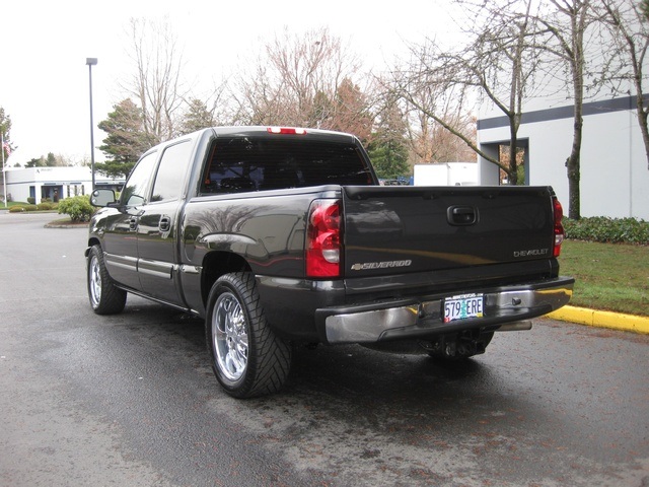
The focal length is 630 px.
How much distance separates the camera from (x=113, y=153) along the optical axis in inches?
2416

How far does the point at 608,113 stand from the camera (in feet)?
52.4

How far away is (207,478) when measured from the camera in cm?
327

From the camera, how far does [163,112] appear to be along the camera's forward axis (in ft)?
112

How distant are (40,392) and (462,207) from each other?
3.40 meters

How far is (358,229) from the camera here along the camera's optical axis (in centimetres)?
372

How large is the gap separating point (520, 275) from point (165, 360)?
3118 mm

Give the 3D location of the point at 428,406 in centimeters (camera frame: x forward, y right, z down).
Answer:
(431, 71, 112)

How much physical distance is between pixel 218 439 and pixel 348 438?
30.7 inches

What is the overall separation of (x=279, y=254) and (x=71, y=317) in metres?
4.58

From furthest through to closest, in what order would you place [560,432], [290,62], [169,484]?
[290,62] → [560,432] → [169,484]

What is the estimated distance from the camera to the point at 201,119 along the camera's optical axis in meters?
30.3

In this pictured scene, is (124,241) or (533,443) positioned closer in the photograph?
(533,443)

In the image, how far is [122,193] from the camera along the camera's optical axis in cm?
698

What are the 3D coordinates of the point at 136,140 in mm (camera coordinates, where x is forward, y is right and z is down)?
(34312, -10294, -5632)

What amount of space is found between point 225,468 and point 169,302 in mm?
2569

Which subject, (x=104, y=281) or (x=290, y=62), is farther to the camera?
(x=290, y=62)

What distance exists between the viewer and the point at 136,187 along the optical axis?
6.78 meters

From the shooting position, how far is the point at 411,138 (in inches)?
1700

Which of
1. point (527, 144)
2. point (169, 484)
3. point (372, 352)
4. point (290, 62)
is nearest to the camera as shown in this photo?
point (169, 484)

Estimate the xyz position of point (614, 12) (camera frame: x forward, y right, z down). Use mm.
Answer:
(11797, 5447, -4340)

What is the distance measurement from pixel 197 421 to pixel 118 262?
3111 millimetres

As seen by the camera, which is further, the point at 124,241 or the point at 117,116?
the point at 117,116
